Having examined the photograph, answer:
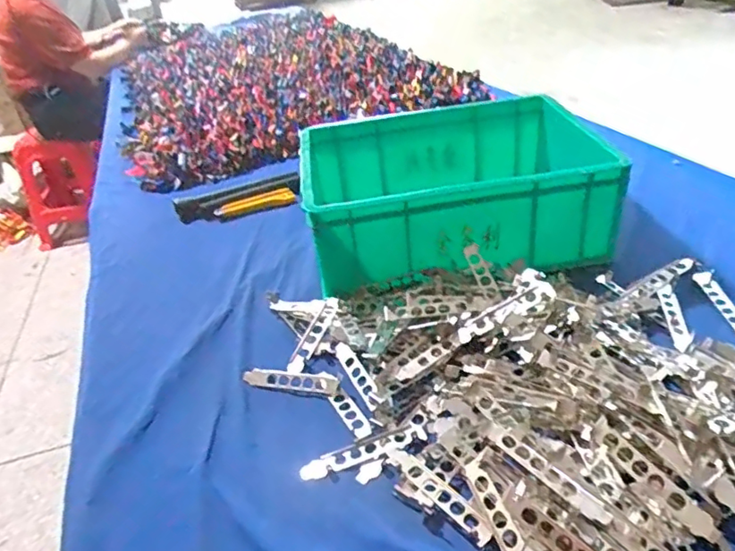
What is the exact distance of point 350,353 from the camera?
671 mm

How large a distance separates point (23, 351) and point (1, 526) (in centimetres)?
77.2

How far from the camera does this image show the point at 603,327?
64.0 cm

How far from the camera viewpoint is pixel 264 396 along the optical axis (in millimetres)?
641

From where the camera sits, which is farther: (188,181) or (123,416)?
(188,181)

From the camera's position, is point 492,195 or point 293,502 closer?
point 293,502

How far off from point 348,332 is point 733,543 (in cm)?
41.4

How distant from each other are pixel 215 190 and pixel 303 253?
339mm

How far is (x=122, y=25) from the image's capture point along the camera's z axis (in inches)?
95.54

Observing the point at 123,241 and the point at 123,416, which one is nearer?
the point at 123,416

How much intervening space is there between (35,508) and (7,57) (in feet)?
4.992

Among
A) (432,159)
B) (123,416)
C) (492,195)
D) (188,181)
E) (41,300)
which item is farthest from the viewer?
(41,300)

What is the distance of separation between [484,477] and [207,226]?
70.6cm

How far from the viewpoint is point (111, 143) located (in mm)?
1481

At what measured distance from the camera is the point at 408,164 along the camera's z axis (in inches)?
38.38

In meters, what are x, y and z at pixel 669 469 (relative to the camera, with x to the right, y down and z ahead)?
(0.248, 0.159, 0.476)

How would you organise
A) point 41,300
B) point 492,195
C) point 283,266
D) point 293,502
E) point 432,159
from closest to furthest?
point 293,502
point 492,195
point 283,266
point 432,159
point 41,300

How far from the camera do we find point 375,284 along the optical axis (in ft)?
2.508

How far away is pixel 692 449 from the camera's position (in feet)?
1.578

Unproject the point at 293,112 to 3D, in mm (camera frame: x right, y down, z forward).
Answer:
(-182, -403, 1428)

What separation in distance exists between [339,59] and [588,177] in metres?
1.297

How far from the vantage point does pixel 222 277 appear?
855 mm

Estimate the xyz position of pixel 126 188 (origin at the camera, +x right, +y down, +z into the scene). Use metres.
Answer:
(-0.490, -0.177, 1.177)
